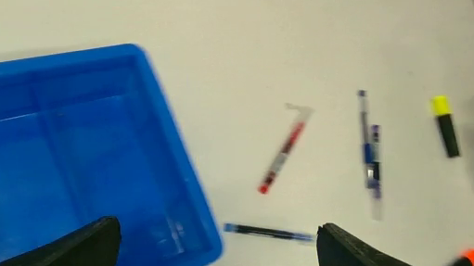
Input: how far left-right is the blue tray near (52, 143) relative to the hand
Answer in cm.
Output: 16.3 cm left, approximately.
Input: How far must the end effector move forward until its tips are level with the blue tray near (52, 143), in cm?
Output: Around 16.5 cm forward.
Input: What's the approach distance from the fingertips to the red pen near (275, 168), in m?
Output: 0.218 m more.
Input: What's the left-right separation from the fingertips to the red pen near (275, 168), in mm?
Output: Roughly 57 mm right.
